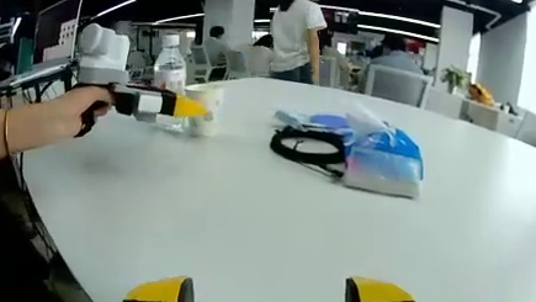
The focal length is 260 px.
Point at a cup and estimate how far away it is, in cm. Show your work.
Pixel: (208, 93)
Endpoints: (204, 84), (204, 136)
Apparent size = 136 − 84 = 52 px
Physical size ≈ 9.2 cm
Depth = focal length × physical size ÷ apparent size = 260 × 9.2 ÷ 52 = 46.0 cm
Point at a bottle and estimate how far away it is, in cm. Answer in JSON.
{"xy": [170, 64], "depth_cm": 43.5}
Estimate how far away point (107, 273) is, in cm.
16.8
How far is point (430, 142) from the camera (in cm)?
53.3
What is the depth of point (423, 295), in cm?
15.9
